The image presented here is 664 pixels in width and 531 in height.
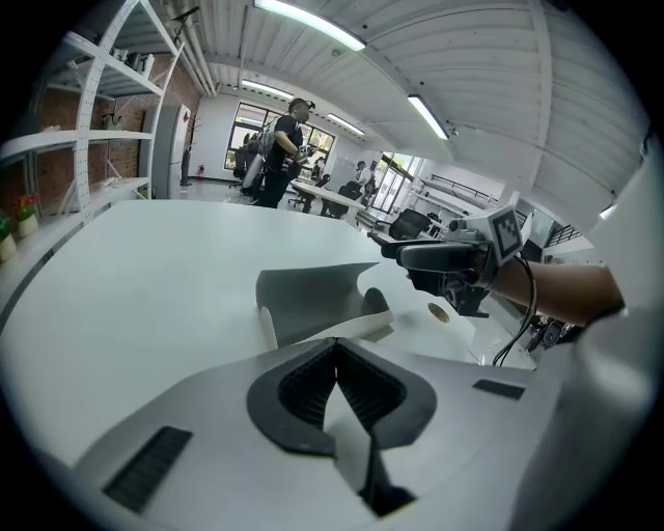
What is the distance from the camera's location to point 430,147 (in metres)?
3.150

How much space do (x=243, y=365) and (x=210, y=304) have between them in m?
0.114

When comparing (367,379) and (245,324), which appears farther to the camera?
(245,324)

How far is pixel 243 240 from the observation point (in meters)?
0.278

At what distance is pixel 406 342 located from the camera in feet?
0.644

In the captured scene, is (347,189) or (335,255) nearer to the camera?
(335,255)

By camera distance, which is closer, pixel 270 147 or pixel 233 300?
pixel 233 300

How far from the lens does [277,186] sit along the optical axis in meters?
1.610

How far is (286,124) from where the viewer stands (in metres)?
1.198

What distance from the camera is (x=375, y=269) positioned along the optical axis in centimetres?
36.6

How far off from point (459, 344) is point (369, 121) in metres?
4.992

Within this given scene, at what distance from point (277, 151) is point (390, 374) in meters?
1.856

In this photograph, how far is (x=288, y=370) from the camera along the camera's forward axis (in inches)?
2.86

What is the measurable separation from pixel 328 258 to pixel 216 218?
0.285m

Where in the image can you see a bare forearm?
(565,291)

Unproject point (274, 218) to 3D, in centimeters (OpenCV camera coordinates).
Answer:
(-17.0, -13.3, 43.0)

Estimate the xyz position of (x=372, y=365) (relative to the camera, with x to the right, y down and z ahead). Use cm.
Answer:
(2.2, 5.7, 7.6)

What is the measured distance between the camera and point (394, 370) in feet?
0.227
